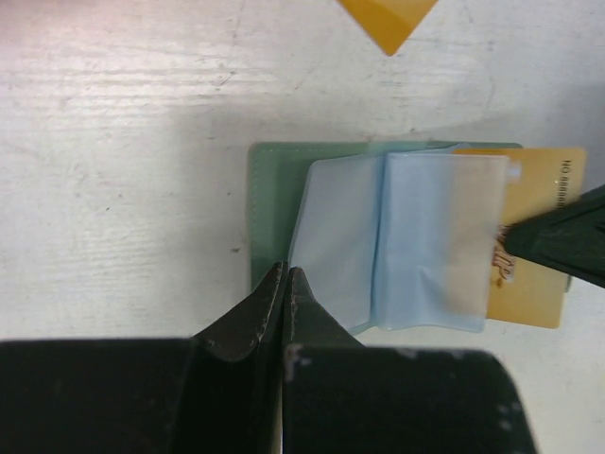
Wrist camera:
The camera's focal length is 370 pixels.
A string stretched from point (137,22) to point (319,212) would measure four inches.
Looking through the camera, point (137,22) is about six inches away.
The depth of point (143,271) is seven inches.
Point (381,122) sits seven inches from the camera.
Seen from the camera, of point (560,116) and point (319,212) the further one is point (560,116).
